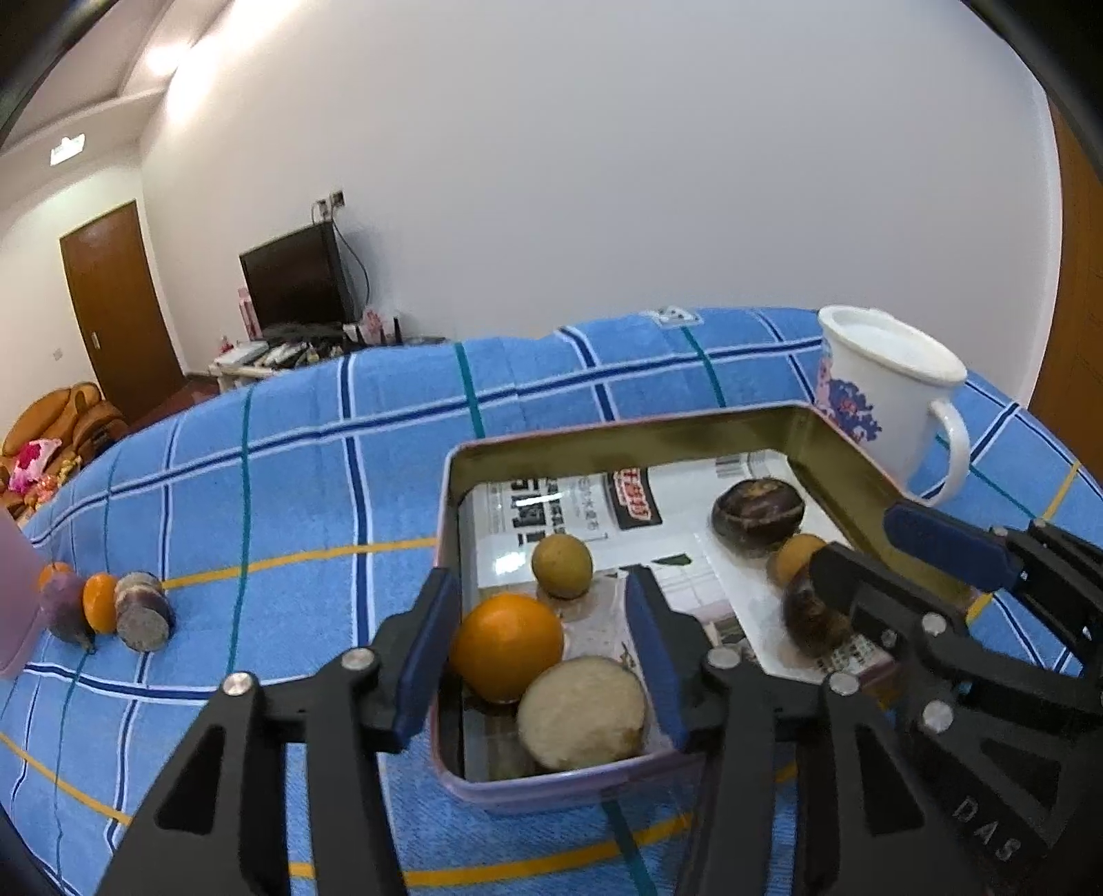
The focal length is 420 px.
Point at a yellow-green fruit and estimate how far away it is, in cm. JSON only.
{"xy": [562, 565], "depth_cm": 16.7}
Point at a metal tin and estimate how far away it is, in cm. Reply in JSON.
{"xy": [620, 434], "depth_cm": 20.7}
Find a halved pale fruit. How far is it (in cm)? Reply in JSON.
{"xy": [582, 713], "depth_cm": 9.7}
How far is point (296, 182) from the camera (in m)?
1.308
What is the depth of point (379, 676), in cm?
7.2
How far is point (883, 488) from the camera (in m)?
0.150
